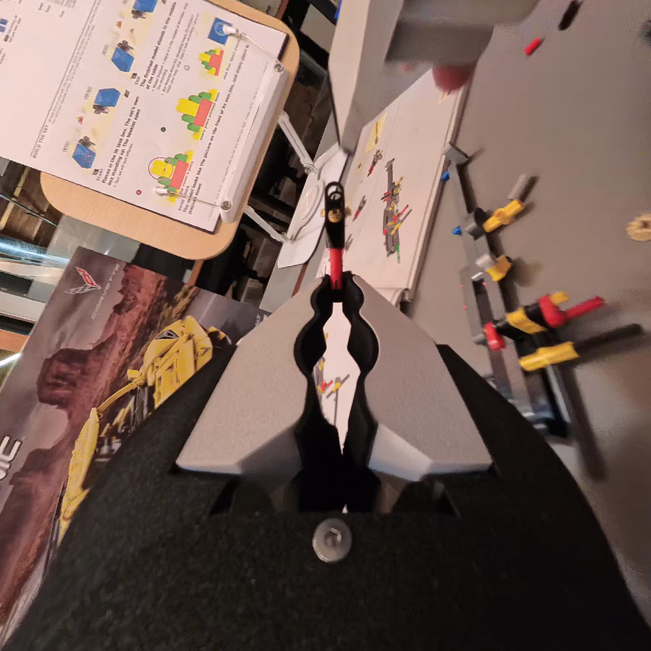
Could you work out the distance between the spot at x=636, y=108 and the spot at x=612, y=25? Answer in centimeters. 7.1 centimeters
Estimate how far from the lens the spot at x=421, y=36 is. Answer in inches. 4.8 inches
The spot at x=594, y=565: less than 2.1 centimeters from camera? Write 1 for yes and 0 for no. 0
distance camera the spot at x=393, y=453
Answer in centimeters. 6.8 centimeters
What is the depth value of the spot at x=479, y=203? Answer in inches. 8.8 inches
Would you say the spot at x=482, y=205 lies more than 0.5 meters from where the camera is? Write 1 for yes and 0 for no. 0
